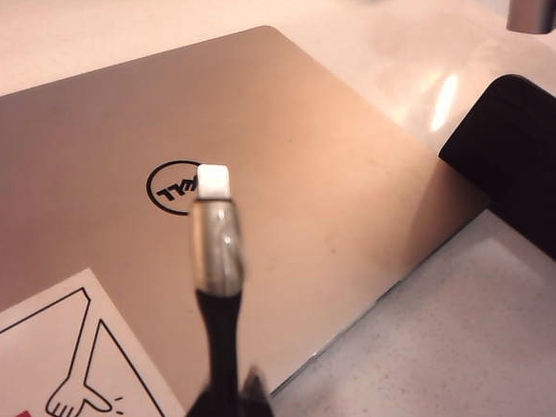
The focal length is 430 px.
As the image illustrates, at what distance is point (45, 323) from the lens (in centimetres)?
18.0

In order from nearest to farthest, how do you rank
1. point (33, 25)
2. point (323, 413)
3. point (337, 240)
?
1. point (323, 413)
2. point (337, 240)
3. point (33, 25)

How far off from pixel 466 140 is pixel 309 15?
0.223m

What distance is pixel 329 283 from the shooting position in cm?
21.9

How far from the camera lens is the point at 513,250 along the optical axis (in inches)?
11.31

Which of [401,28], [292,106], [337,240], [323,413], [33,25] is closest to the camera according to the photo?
[323,413]

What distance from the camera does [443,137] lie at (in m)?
0.350

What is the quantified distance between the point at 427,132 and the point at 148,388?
281mm

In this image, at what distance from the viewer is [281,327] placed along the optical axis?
0.654 feet

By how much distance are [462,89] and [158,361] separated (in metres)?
0.357

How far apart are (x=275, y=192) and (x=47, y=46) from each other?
217 mm

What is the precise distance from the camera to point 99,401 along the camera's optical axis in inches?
6.53

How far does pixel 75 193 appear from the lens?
0.727ft

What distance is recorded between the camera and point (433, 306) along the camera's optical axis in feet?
0.813

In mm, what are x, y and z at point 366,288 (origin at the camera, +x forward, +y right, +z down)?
(221, 45, 41)

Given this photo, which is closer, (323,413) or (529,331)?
(323,413)

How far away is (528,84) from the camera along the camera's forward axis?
0.251 metres

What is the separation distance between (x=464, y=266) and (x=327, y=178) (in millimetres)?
102

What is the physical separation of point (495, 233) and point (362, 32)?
0.244 meters

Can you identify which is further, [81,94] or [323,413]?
[81,94]

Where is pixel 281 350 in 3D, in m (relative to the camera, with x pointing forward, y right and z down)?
(0.192, 0.002, 0.064)

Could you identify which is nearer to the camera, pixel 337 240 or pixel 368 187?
pixel 337 240

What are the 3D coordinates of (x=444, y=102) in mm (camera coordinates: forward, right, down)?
(382, 146, -94)
